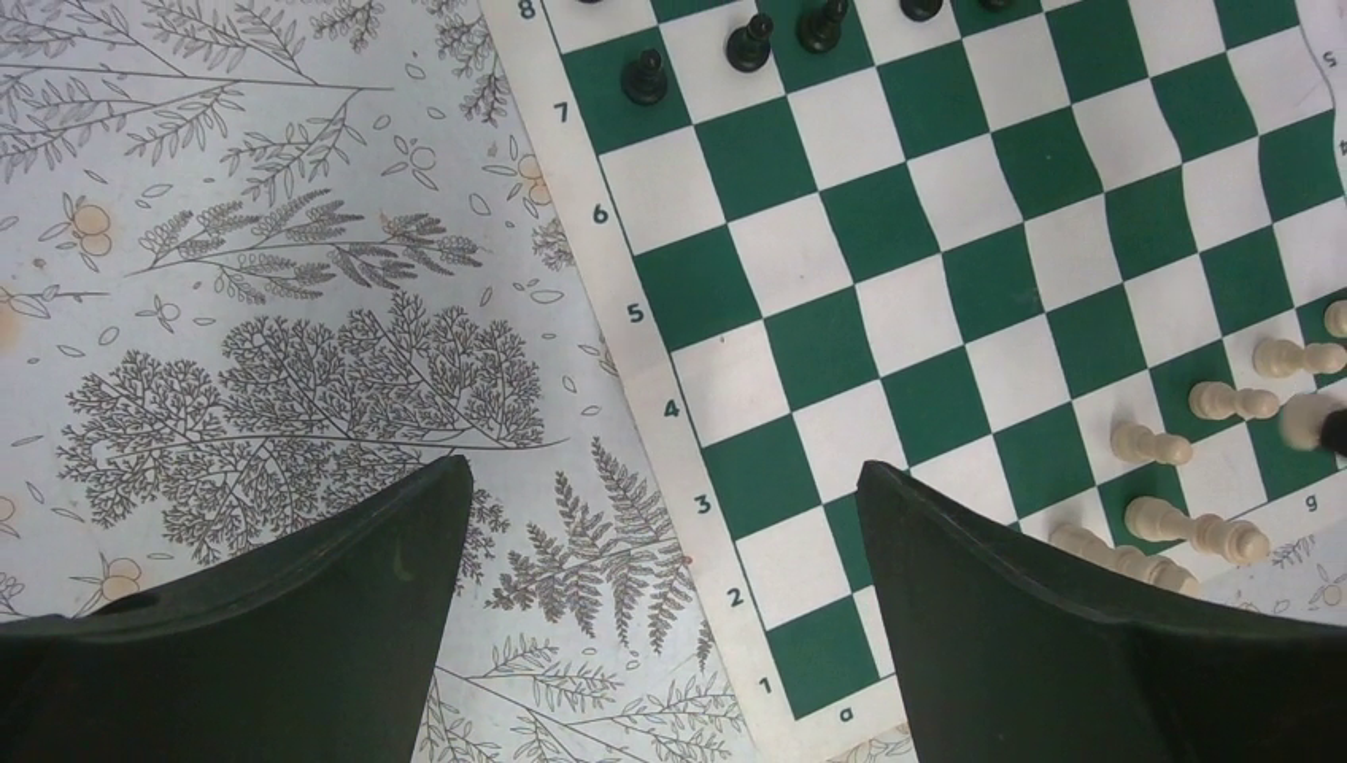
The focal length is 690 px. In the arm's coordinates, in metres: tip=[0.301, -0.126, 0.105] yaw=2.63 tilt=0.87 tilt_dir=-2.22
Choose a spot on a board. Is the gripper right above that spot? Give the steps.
Board: pixel (969, 229)
Spot straight below the gripper: (625, 437)
Offset right in the image ≈ 0.132 m
Offset up in the image ≈ 0.079 m
Image right, in the arm's axes = (cos(yaw), sin(yaw)) = (cos(2.63), sin(2.63)) = (-0.872, 0.490)
Image up, in the arm's axes = (-sin(yaw), cos(yaw)) = (-0.490, -0.872)
Move = offset right · image right + offset up · image up = 0.132 · (-0.872, 0.490) + 0.079 · (-0.490, -0.872) = (-0.154, -0.004) m
Goal = tip + move = (0.301, -0.126) + (-0.154, -0.004) = (0.147, -0.130) m
Length of the move = √((-0.154)² + (-0.004)²) = 0.154 m
Lined up (within 0.02 m)? 0.154 ≥ 0.02, so no
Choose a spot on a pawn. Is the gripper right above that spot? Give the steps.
Pawn: pixel (1142, 445)
Spot straight below the gripper: (625, 437)
Offset right in the image ≈ 0.201 m
Offset up in the image ≈ -0.005 m
Image right, in the arm's axes = (cos(yaw), sin(yaw)) = (cos(2.63), sin(2.63)) = (-0.872, 0.490)
Image up, in the arm's axes = (-sin(yaw), cos(yaw)) = (-0.490, -0.872)
Move = offset right · image right + offset up · image up = 0.201 · (-0.872, 0.490) + (-0.005) · (-0.490, -0.872) = (-0.173, 0.103) m
Goal = tip + move = (0.301, -0.126) + (-0.173, 0.103) = (0.128, -0.023) m
Length of the move = √((-0.173)² + 0.103²) = 0.201 m
Lined up (within 0.02 m)? 0.201 ≥ 0.02, so no
